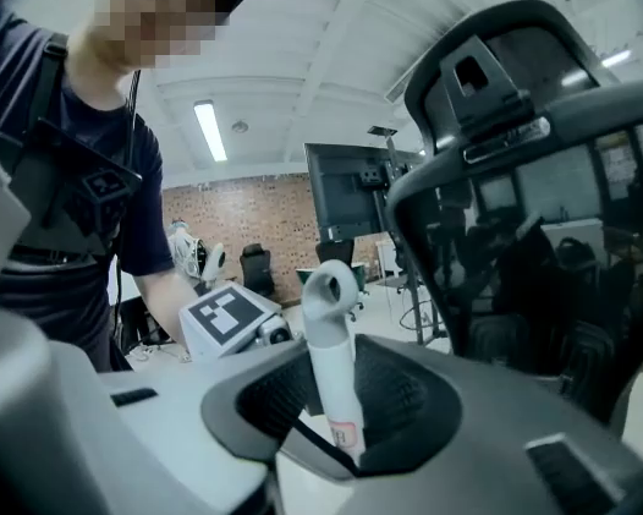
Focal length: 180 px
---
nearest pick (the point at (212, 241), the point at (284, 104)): The point at (284, 104).
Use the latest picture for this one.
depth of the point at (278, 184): 10.4 ft.
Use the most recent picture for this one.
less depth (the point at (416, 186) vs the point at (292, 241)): The point at (416, 186).
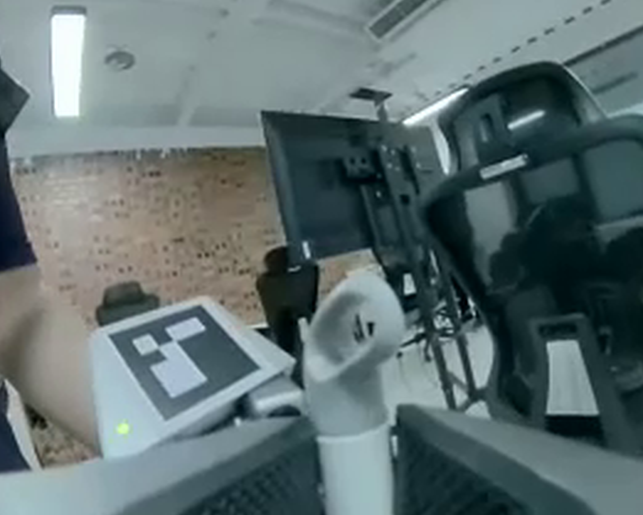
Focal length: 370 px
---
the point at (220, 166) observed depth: 12.2 ft.
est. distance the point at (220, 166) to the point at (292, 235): 8.3 ft.
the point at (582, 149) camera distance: 1.6 ft.
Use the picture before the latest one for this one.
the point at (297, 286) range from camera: 10.8 ft.
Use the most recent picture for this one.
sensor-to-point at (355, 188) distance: 5.6 ft.
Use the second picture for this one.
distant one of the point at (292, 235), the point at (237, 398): The point at (292, 235).
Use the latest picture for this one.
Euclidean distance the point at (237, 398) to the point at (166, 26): 9.6 ft.
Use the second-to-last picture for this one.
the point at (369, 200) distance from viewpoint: 4.0 ft.
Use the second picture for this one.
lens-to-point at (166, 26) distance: 7.5 ft.
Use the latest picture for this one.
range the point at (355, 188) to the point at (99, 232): 8.0 ft.
